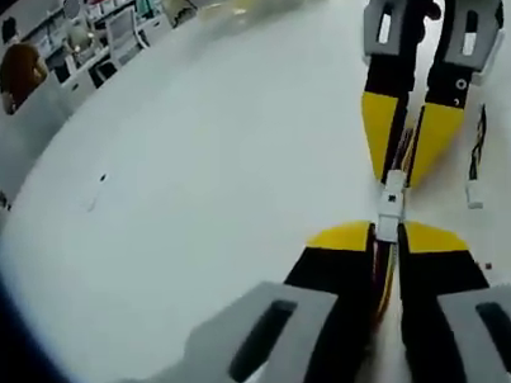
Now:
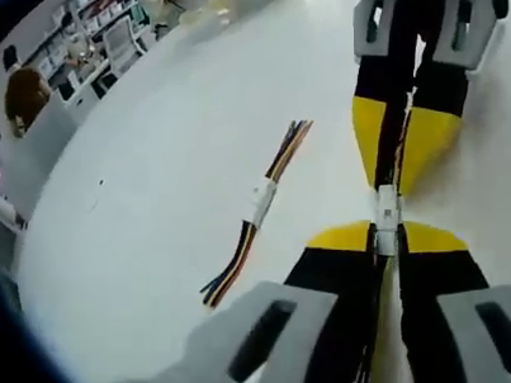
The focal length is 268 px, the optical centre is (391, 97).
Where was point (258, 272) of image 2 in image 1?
hidden
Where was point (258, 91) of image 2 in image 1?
[306, 95]
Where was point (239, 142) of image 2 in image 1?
[293, 149]
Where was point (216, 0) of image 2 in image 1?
out of view
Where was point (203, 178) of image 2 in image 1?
[248, 187]
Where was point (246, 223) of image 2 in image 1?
hidden
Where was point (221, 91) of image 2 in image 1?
[256, 91]
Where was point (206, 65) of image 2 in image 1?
[230, 62]
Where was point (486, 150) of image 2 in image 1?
out of view
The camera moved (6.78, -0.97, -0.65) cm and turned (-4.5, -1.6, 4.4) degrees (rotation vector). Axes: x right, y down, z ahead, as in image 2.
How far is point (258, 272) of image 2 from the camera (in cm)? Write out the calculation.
In image 1: hidden, so can't triangulate
Depth ≈ 11.9 cm
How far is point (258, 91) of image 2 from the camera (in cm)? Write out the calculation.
In image 1: (306, 95)
Lens distortion: too large to triangulate
Depth ≈ 26.9 cm
